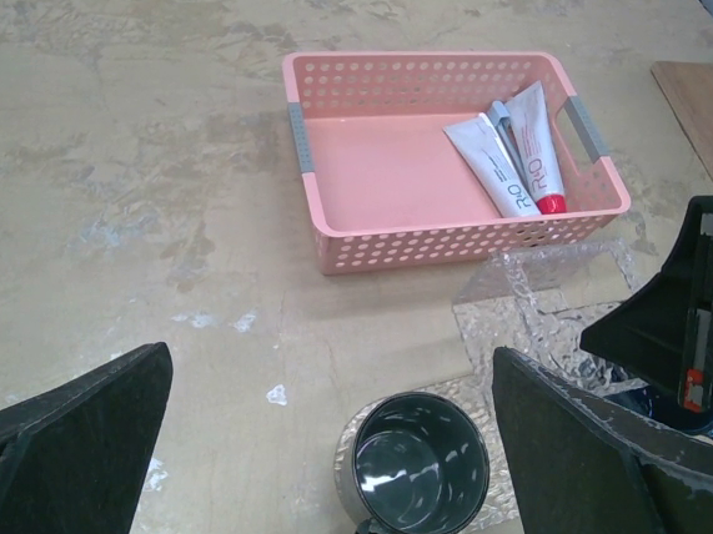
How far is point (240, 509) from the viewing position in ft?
1.290

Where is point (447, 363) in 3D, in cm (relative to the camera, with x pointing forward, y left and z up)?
(47.5, -8.0, -8.5)

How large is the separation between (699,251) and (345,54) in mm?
381

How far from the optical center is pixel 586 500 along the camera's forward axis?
0.089 meters

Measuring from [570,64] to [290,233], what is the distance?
1.511 feet

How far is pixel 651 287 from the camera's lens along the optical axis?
28.1 centimetres

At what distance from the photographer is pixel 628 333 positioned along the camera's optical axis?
29.9 cm

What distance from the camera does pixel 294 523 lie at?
395 mm

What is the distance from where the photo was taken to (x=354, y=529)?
400 mm

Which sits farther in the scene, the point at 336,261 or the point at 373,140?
the point at 373,140

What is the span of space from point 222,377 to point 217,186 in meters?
0.192

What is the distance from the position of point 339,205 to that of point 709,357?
1.171 feet

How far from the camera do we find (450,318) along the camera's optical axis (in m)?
0.497

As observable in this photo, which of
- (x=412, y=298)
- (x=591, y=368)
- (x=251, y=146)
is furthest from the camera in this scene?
(x=251, y=146)

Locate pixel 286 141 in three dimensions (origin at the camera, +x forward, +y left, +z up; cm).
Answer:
(56.6, 7.4, 13.2)

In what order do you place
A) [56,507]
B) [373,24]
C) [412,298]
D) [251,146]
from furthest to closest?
[373,24]
[251,146]
[412,298]
[56,507]

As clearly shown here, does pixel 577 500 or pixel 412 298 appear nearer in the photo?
pixel 577 500

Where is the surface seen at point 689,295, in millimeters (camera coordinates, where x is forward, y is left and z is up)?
(252, -157, -13)

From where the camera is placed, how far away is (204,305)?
18.30 inches

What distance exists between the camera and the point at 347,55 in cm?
52.2

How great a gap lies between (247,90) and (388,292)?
11.05 inches

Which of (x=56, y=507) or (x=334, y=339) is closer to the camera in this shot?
(x=56, y=507)

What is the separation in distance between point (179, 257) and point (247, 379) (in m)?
0.130
